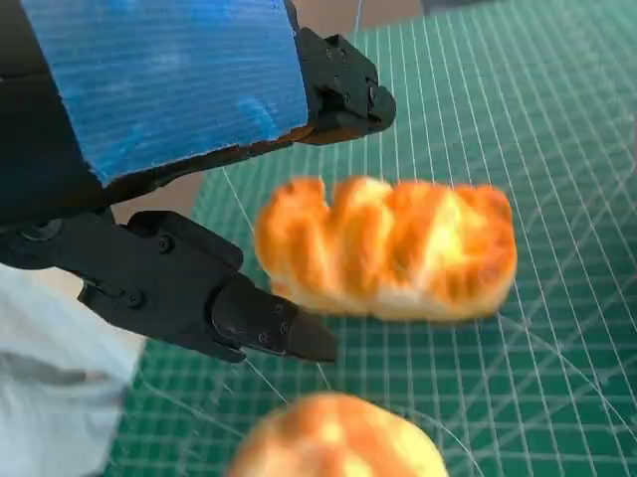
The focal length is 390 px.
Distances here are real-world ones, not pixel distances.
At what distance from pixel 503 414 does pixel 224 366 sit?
115 millimetres

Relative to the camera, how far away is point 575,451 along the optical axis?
0.129 meters

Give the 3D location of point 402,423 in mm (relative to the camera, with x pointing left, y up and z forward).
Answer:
(-25, -53, 113)

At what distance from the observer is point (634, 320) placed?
0.148 meters

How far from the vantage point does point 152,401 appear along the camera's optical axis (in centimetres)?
17.5

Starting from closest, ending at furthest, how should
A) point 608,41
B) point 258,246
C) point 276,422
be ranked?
point 276,422
point 258,246
point 608,41

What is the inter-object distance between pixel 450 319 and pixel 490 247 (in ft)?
0.102

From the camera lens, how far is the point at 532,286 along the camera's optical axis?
16.5 centimetres

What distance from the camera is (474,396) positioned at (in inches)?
5.73

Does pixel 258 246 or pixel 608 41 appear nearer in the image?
pixel 258 246

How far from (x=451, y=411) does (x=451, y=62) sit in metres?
0.230

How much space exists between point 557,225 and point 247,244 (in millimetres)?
154

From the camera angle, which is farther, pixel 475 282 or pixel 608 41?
pixel 608 41

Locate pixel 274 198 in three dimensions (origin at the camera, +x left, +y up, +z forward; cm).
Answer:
(1.8, 1.8, 16.7)

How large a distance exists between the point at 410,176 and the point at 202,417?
0.159 metres

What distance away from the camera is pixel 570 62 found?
0.785 ft

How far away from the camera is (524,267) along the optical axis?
171 mm

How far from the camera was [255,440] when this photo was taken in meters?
0.115

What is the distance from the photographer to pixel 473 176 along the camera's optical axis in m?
0.207

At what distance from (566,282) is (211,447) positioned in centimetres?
16.2

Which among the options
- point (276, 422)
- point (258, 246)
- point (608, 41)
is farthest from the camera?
point (608, 41)

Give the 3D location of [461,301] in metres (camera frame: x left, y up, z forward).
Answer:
(-0.051, -0.022, 0.138)

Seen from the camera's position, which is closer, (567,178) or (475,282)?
(475,282)
